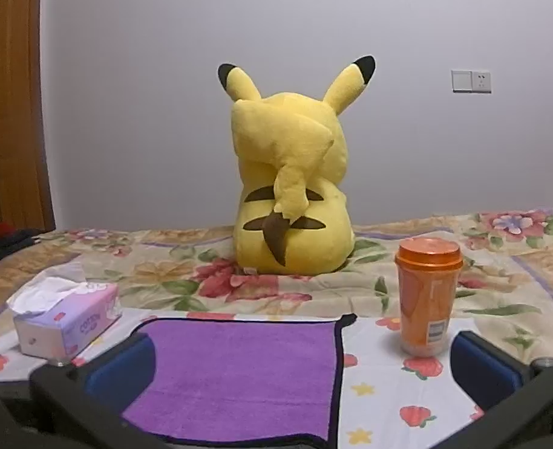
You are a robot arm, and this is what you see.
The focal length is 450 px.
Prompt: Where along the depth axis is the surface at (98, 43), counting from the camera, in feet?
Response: ~6.0ft

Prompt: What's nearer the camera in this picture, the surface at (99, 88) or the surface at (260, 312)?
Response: The surface at (260, 312)

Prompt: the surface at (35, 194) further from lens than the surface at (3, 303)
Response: Yes

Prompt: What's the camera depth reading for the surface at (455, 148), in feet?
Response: ~5.6ft

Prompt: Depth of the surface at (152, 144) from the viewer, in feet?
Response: ~6.2ft

